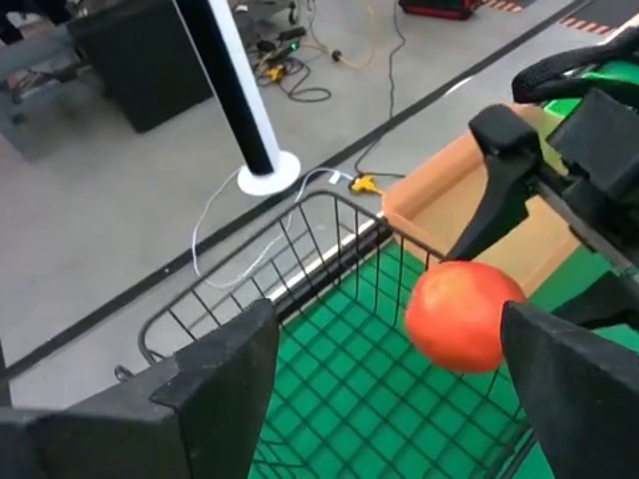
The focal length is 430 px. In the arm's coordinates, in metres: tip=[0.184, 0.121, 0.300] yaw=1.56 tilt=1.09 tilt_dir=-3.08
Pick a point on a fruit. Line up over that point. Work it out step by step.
Fruit: pixel (462, 293)
Spot straight below the gripper: below the image
Offset right in the image ≈ 0.038 m
Offset up in the image ≈ 0.091 m
Image right, in the arm's axes = (cos(yaw), sin(yaw)) = (cos(1.56), sin(1.56)) = (0.011, 1.000)
Image up, in the arm's axes = (-sin(yaw), cos(yaw)) = (-1.000, 0.011)
Move = offset right × image right + offset up × image up = 0.038 × (0.011, 1.000) + 0.091 × (-1.000, 0.011) = (-0.091, 0.039) m
Target = tip + move = (0.184, 0.121) + (-0.091, 0.039) = (0.093, 0.160) m
Length of the move = √((-0.091)² + 0.039²) = 0.099 m
Already lined up (within 0.02 m)? 0.099 ≥ 0.02, so no
